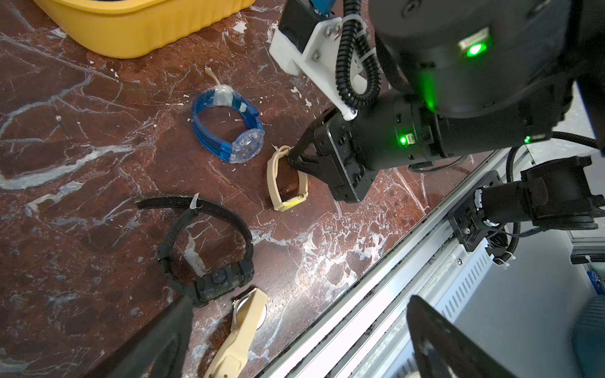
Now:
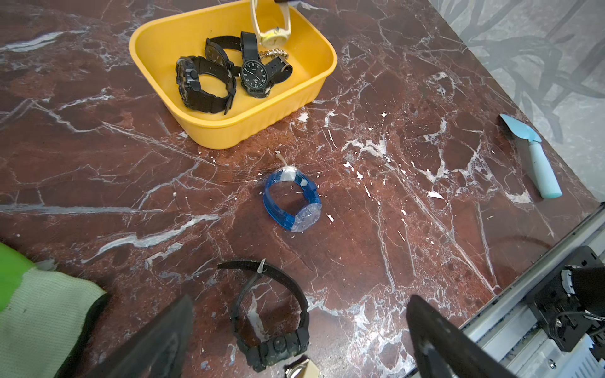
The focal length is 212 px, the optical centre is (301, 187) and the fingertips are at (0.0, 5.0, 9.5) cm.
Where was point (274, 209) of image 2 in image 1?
[208, 138]
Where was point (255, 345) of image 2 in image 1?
[191, 282]
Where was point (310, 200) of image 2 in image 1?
[251, 126]
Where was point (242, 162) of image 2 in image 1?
[160, 79]
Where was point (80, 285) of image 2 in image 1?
out of view
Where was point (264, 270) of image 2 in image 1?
[199, 206]
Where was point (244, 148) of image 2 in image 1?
[160, 60]
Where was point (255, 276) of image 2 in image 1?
[187, 212]
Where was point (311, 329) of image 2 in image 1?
[257, 261]
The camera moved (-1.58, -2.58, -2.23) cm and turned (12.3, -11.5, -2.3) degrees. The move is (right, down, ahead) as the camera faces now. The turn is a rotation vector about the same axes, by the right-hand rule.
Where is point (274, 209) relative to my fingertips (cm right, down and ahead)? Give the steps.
In image 1: (208, 138)
Lens distortion: small, but non-square pixels can throw off triangulation
Depth ≈ 24.0 cm
Right of the camera ≈ -3.0 cm
Down from the camera ≈ 2.3 cm
Offset = (right, down, depth) - fingertips = (-3.0, 2.3, 24.0) - (0.0, 5.0, 9.5) = (-3.0, -2.7, 14.5) cm
Between the fingers? no
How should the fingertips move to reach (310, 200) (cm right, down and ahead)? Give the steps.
In image 1: (251, 126)
Lens distortion: small, but non-square pixels can throw off triangulation
Depth ≈ 27.5 cm
Right of the camera ≈ 1.2 cm
Down from the camera ≈ 1.5 cm
Offset = (right, down, depth) - fingertips = (1.2, 1.5, 27.5) - (0.0, 5.0, 9.5) = (1.2, -3.5, 18.0) cm
Between the fingers? no
